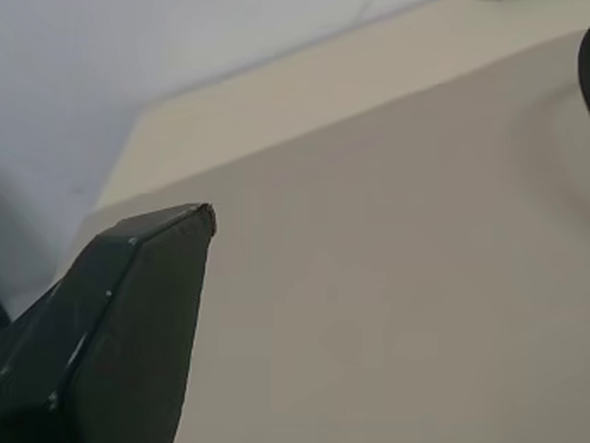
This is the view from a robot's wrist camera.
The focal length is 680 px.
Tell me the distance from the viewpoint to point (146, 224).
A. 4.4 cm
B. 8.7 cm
B
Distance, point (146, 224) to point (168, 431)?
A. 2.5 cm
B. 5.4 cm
A
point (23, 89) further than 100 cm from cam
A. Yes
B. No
B
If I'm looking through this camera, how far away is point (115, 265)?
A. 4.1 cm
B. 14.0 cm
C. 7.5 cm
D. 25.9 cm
C
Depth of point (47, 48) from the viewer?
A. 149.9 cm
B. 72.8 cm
B
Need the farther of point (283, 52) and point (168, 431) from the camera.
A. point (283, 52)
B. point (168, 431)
A
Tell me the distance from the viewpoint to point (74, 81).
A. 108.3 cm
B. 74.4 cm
B
